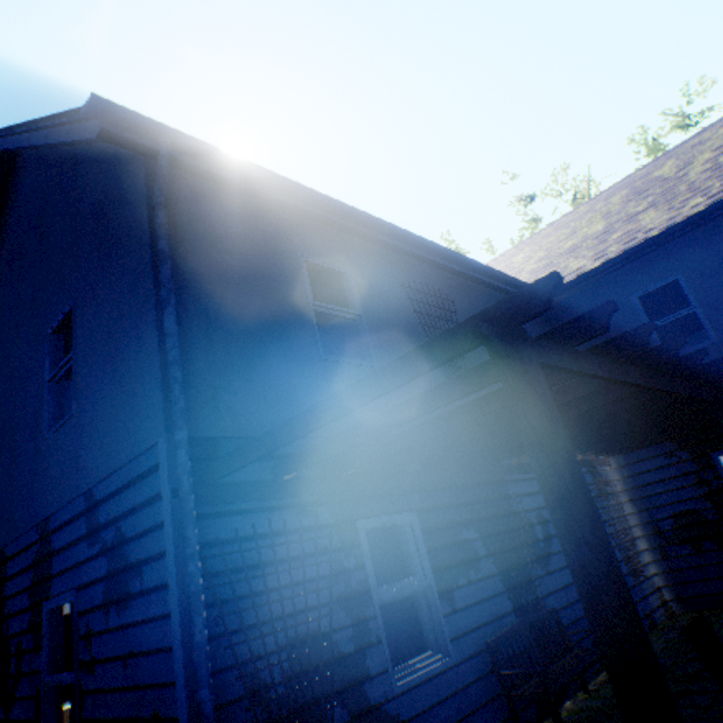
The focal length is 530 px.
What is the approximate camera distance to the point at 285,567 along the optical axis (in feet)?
16.3

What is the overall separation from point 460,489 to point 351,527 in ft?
7.29

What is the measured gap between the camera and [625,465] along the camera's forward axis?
37.4 feet

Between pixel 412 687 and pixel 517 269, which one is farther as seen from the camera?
pixel 517 269

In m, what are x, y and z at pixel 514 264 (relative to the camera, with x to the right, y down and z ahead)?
(4.95, -3.19, 17.03)

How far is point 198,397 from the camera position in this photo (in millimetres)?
5025

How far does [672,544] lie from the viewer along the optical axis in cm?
1069

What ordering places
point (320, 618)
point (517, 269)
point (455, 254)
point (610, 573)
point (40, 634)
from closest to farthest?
point (610, 573) < point (320, 618) < point (40, 634) < point (455, 254) < point (517, 269)

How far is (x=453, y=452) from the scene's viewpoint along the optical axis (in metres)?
6.68

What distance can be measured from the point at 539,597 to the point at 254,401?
5110 millimetres

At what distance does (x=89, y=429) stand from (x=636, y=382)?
546cm

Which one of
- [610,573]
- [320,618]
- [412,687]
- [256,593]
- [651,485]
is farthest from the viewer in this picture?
[651,485]

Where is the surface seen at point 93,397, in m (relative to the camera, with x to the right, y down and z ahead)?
(-3.03, 0.40, 5.92)

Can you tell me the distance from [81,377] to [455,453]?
15.1 ft

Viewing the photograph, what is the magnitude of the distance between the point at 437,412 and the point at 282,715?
4357 millimetres

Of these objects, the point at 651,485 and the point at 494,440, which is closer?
the point at 494,440

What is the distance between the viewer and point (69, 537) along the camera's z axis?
19.3ft

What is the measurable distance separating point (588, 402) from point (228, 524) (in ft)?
12.4

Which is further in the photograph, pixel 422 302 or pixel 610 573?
pixel 422 302

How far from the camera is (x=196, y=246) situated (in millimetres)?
5781

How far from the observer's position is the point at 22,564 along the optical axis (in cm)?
691

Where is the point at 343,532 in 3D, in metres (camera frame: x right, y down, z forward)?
(-0.20, 1.77, 5.62)

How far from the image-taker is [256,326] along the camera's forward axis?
19.4 feet
